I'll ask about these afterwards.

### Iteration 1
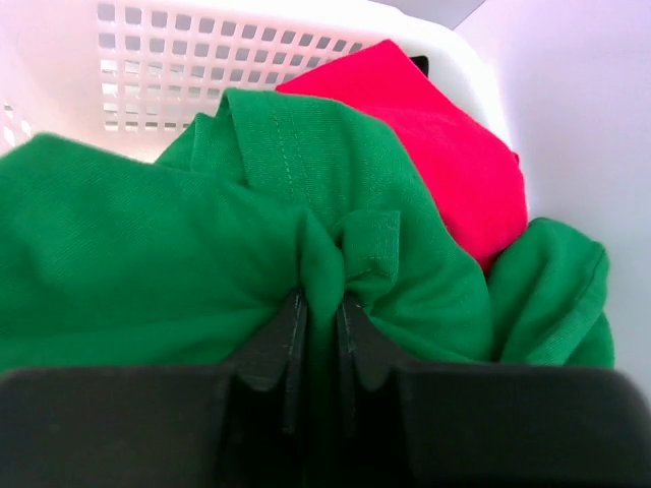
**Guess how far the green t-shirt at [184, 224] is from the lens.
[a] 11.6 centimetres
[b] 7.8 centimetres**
[a]

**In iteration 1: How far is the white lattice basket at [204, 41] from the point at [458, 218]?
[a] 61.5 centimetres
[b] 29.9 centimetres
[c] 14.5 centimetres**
[c]

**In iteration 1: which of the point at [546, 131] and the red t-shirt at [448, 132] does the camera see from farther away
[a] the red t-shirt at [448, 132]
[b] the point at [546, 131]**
[b]


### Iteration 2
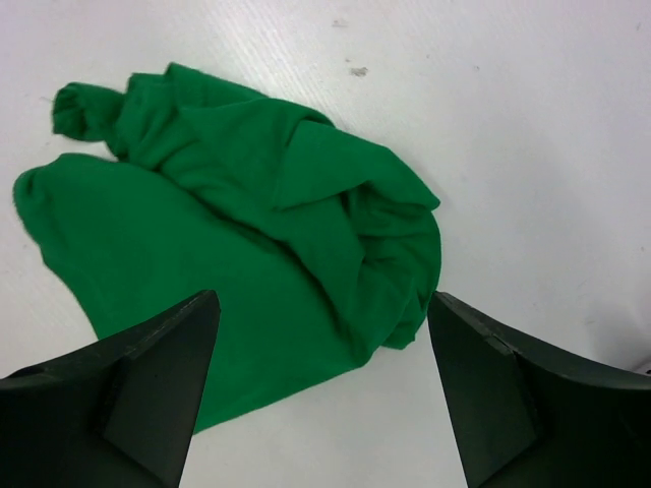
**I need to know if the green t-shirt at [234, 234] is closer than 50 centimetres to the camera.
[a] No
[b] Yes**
[b]

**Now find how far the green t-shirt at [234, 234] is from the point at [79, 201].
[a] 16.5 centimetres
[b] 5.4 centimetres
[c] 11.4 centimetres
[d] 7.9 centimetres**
[c]


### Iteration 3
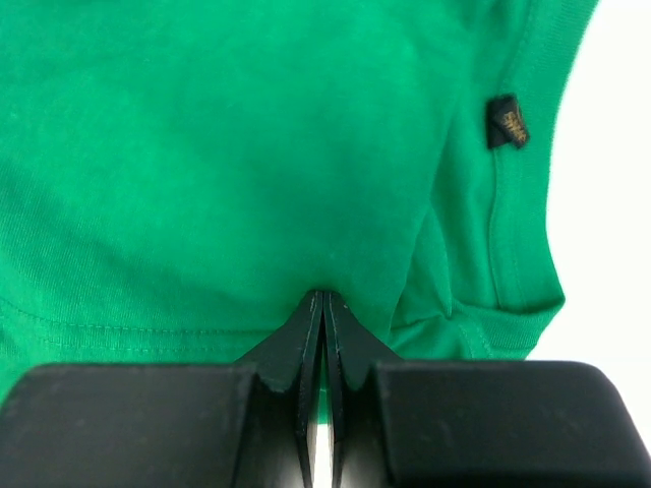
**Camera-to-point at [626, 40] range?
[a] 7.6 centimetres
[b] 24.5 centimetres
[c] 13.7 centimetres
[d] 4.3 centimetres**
[c]

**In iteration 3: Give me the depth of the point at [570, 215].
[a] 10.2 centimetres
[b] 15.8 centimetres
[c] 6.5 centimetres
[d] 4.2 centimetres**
[b]

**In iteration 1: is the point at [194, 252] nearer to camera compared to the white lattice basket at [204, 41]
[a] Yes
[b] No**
[a]

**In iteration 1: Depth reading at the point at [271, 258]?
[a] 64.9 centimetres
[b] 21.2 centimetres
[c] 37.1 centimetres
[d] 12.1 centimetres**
[d]

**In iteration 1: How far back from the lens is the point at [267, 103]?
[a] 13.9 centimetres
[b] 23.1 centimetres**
[a]

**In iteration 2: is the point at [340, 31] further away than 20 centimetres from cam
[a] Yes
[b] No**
[a]

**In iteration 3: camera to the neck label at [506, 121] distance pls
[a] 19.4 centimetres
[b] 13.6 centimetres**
[b]

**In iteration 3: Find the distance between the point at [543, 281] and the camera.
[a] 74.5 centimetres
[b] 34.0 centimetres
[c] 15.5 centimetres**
[c]

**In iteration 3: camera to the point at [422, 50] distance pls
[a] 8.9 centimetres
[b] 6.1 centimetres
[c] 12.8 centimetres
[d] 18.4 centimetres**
[c]

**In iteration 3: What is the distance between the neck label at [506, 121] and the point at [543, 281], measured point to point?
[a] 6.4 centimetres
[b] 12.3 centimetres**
[a]

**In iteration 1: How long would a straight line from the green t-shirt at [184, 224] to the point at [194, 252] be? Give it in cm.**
0.9 centimetres

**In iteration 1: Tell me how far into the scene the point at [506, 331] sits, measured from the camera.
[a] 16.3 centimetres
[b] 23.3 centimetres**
[a]

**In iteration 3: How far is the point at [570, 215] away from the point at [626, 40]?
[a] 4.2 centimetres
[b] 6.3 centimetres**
[b]

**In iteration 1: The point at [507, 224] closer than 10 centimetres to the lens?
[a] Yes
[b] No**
[b]

